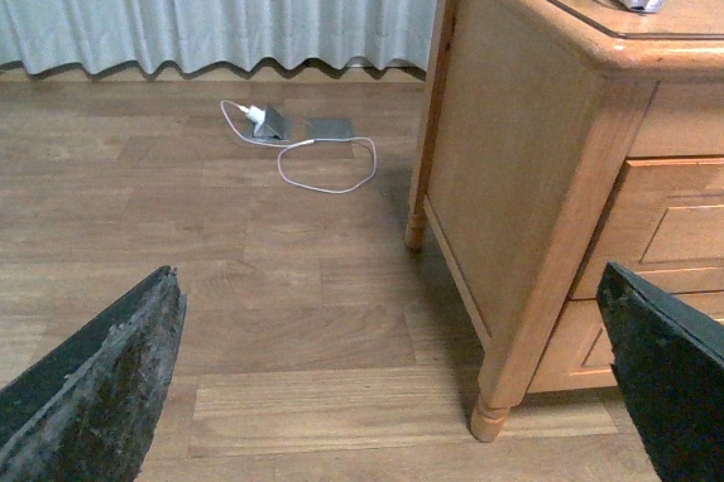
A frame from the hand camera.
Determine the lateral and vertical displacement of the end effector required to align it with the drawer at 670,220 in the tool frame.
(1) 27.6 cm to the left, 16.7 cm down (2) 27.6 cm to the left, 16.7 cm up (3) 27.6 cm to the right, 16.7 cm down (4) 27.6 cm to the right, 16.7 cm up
3

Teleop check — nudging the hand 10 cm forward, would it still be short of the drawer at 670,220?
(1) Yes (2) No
1

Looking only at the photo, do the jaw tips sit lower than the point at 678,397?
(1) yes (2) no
2

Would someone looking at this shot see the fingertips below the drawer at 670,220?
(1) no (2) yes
2

